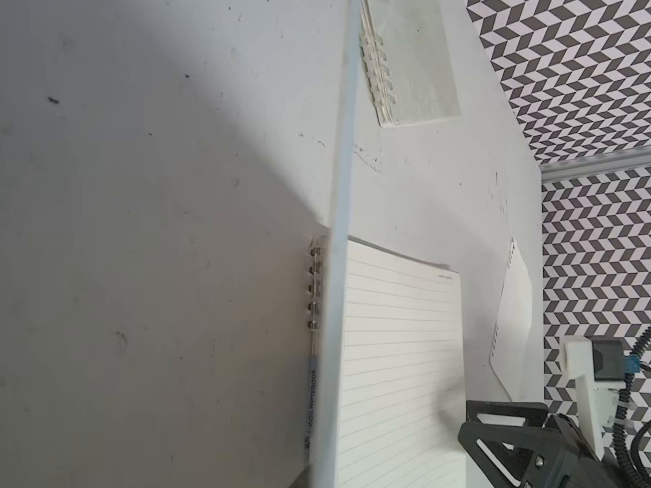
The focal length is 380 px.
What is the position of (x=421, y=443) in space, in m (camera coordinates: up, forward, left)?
(-0.151, 0.300, -0.078)

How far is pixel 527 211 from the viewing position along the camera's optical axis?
2.252 feet

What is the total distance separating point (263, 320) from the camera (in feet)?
0.69

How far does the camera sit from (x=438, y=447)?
313 mm

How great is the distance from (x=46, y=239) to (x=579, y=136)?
844 mm

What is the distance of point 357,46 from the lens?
28.9 centimetres

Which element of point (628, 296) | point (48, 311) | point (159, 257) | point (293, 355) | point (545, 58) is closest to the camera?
point (48, 311)

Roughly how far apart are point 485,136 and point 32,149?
0.51 metres

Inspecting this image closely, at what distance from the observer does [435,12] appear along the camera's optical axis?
0.40 m

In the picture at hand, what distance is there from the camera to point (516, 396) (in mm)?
521

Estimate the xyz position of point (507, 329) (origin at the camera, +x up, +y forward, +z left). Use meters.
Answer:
(-0.119, 0.523, -0.268)

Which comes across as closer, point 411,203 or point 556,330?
point 411,203

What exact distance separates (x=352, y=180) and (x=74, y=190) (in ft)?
0.51

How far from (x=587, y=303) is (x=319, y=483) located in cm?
85.7

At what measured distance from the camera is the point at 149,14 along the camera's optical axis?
0.590ft

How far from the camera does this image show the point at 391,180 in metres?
0.31

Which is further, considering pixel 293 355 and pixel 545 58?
pixel 545 58

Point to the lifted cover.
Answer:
[337, 240]
